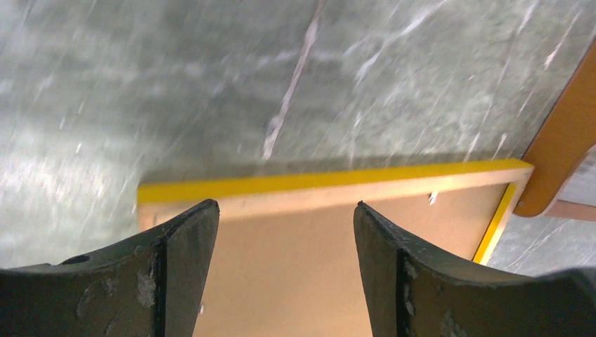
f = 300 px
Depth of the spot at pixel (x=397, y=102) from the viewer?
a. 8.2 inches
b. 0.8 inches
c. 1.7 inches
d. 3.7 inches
a
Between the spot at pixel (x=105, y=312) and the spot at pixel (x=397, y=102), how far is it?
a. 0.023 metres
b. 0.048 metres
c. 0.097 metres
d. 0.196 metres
d
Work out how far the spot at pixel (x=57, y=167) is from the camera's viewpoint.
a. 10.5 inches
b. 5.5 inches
b
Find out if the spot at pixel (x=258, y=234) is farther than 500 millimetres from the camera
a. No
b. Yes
a
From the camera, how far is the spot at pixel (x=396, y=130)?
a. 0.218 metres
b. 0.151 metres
a
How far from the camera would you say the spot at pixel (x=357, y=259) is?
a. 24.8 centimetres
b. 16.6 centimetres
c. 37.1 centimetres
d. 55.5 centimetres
a
